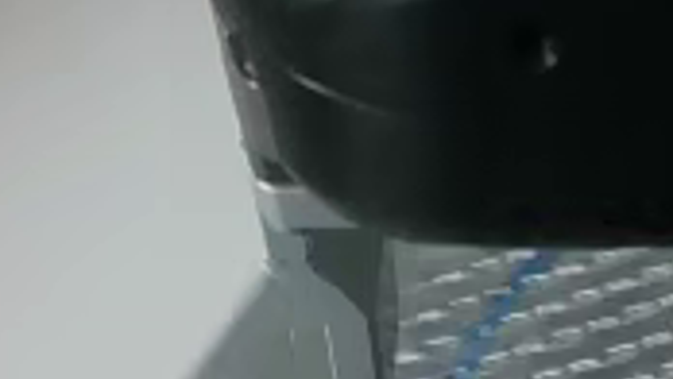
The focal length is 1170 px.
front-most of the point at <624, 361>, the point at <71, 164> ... the point at <624, 361>
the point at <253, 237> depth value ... 44 cm
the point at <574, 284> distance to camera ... 42 cm
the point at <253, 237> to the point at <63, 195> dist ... 8 cm
